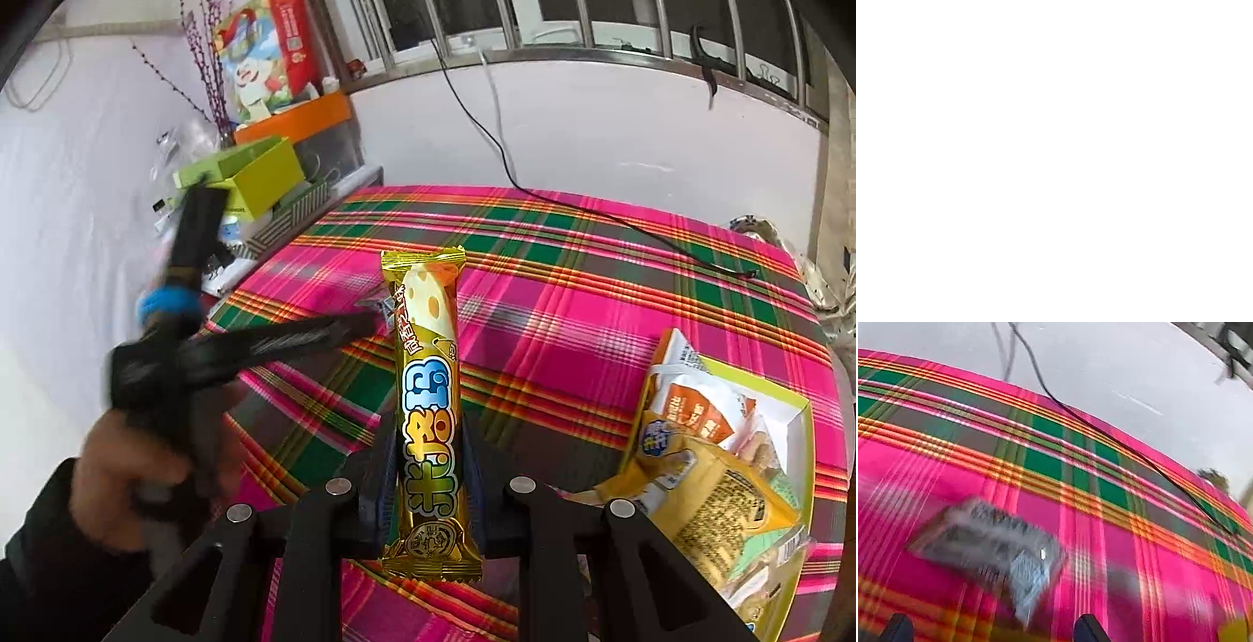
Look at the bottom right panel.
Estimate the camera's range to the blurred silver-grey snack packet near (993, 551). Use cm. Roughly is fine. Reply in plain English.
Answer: Its depth is about 15 cm.
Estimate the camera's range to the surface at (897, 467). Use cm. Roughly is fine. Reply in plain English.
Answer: Its depth is about 20 cm.
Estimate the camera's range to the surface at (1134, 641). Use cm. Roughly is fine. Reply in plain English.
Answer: Its depth is about 18 cm.
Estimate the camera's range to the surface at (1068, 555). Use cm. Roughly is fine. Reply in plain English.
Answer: Its depth is about 21 cm.
